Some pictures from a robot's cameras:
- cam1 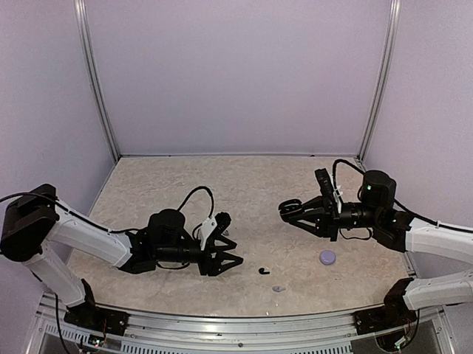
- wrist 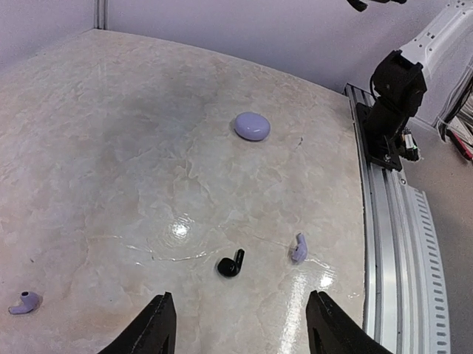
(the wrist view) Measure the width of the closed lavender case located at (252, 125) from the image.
5.0 centimetres
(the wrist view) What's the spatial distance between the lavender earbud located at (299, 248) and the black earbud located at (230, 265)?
Looks like 6.8 centimetres.
